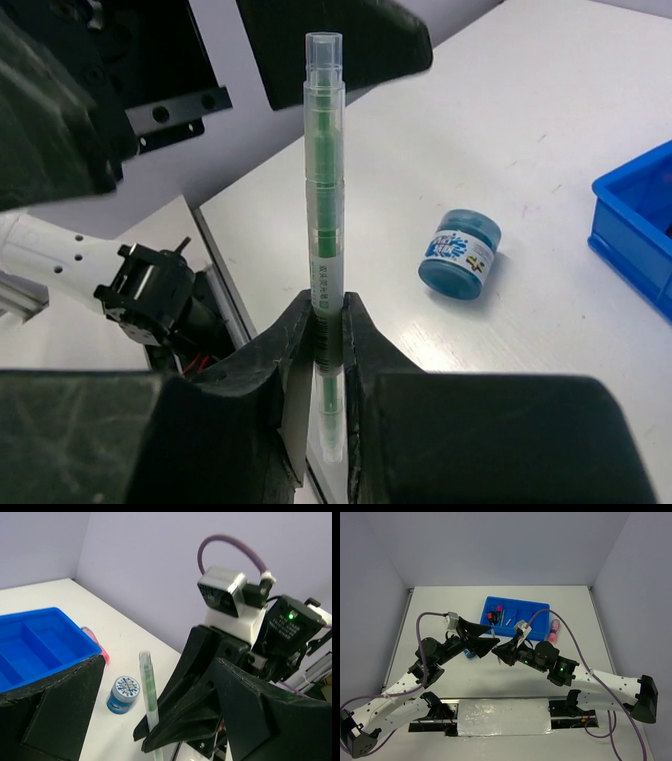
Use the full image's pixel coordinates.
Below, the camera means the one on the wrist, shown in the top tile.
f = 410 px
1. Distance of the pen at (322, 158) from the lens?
10.0 cm
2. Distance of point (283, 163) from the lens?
66.5 cm
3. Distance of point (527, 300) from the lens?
40.2 cm
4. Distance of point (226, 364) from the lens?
8.2 cm
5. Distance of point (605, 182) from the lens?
35.4 cm
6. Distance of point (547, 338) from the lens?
37.5 cm
